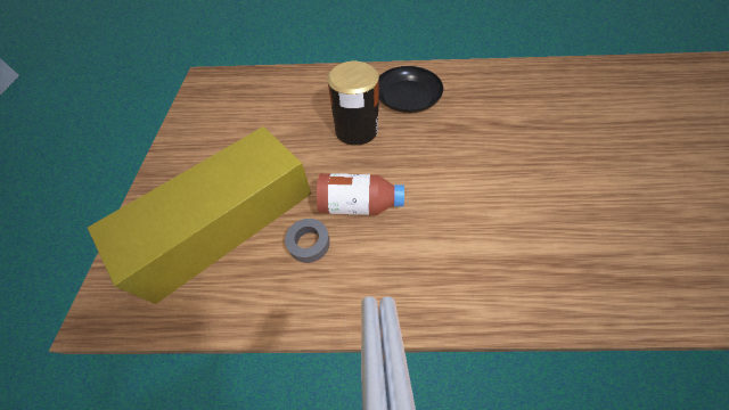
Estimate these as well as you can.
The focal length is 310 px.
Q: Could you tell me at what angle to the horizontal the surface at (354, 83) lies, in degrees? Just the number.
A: 1
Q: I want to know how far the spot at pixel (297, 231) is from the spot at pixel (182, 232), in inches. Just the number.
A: 5.2
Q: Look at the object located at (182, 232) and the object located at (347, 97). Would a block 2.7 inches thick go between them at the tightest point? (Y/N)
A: Y.
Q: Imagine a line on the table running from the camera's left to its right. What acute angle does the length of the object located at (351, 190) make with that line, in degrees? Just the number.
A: 3
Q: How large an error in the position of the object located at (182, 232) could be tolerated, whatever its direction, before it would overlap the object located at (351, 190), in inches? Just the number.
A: 0.8
